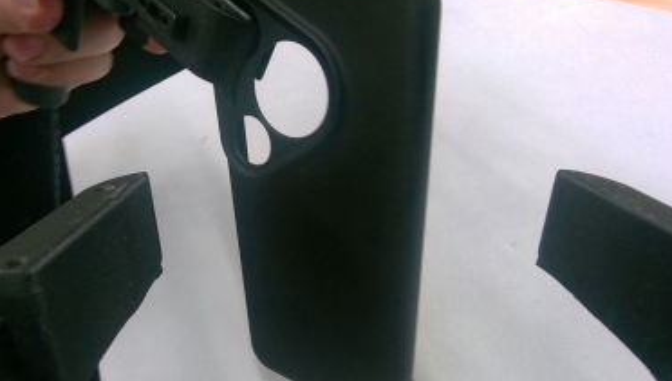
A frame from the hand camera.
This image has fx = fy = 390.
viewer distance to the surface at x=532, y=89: 30.7 cm
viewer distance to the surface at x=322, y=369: 18.1 cm
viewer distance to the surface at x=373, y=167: 13.1 cm
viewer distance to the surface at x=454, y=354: 19.7 cm
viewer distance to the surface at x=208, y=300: 25.0 cm
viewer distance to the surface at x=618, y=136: 26.0 cm
